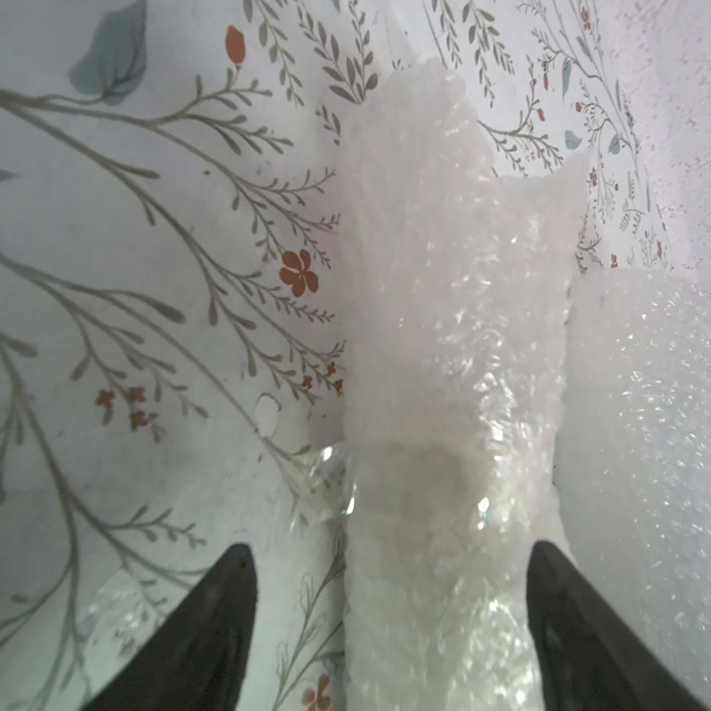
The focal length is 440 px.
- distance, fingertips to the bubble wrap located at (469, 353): 2in
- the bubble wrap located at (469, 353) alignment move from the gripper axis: 1in to the right, 1in up
